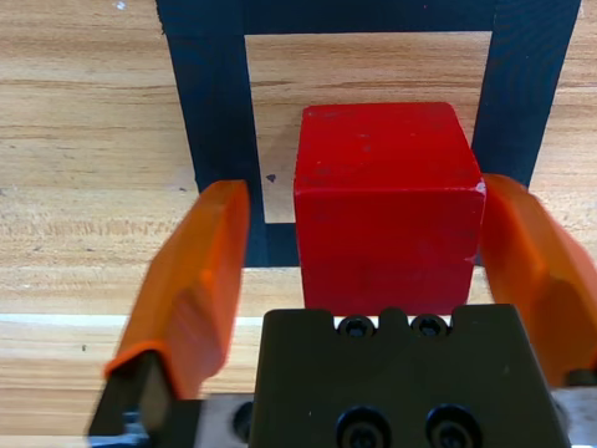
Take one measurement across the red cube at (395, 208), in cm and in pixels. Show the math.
Real span ≈ 3.9 cm
Opposite edges: (295, 211), (483, 206)
Span in pixels = √((483 - 295)² + (211 - 206)²) = 188 px
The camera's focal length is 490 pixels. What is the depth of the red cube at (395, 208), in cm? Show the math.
Distance from the camera = focal length · real span / span in pixels = 490 · 3.9 / 188 = 10.2 cm
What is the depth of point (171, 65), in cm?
12.9
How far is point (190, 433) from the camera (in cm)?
7.5
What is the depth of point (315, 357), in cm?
7.3
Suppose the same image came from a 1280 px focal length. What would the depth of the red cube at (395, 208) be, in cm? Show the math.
Distance from the camera = focal length · real span / span in pixels = 1280 · 3.9 / 188 = 26.6 cm
